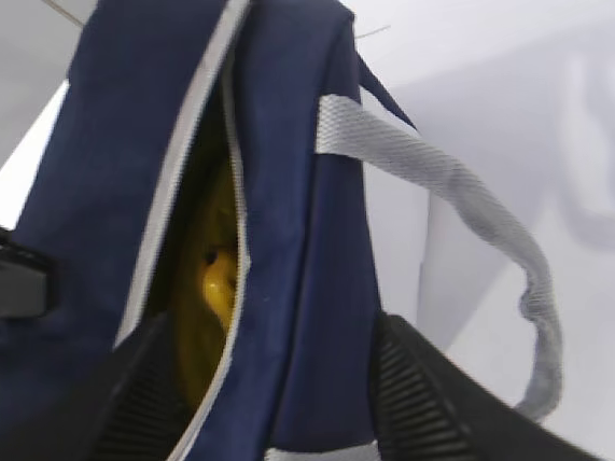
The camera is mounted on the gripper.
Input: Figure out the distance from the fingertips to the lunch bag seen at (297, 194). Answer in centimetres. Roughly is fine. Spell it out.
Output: six centimetres
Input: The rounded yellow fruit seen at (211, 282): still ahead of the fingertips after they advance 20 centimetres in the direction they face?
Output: no
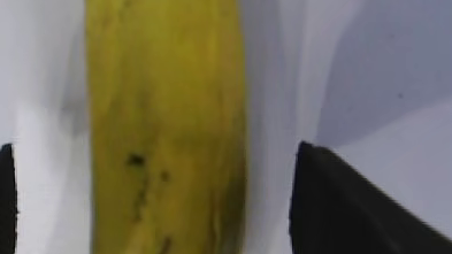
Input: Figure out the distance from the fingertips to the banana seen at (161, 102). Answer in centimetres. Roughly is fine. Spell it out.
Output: two centimetres
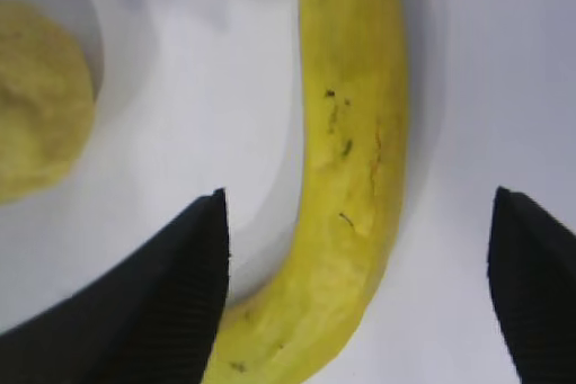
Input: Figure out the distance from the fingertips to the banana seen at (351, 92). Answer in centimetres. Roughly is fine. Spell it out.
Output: six centimetres
